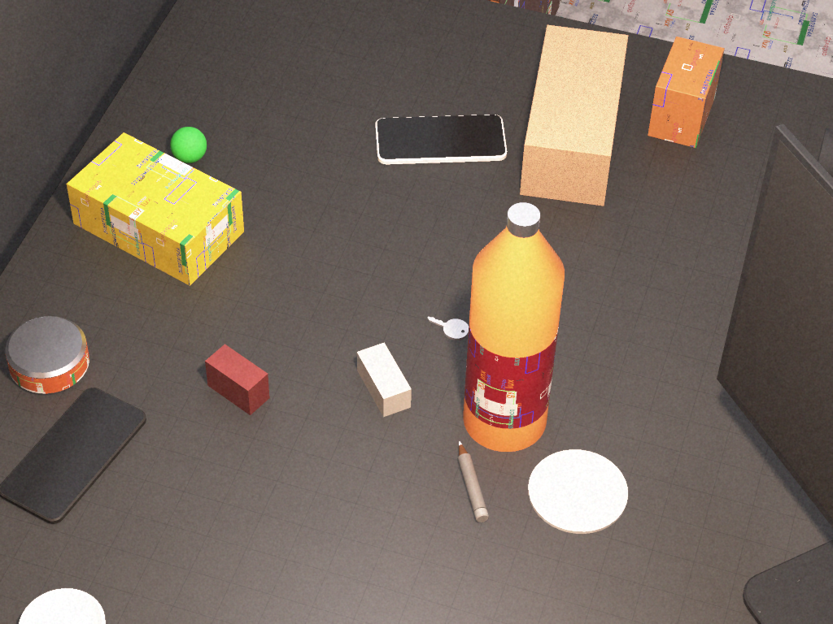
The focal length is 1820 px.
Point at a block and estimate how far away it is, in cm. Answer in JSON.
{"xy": [384, 379], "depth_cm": 190.1}
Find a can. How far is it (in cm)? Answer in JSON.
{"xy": [47, 354], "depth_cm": 190.9}
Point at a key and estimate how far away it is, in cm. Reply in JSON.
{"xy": [452, 328], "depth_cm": 198.4}
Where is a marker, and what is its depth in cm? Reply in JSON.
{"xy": [472, 485], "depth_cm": 183.7}
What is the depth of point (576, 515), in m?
1.827
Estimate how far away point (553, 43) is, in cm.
217.3
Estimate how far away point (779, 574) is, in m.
1.780
